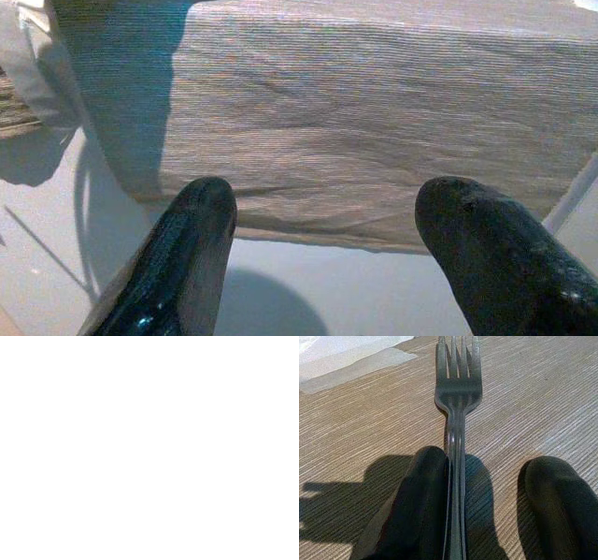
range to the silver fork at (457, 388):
14.1 cm
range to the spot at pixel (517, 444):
11.3 cm
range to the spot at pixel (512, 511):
9.3 cm
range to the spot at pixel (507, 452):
11.0 cm
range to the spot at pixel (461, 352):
16.9 cm
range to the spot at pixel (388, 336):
18.9 cm
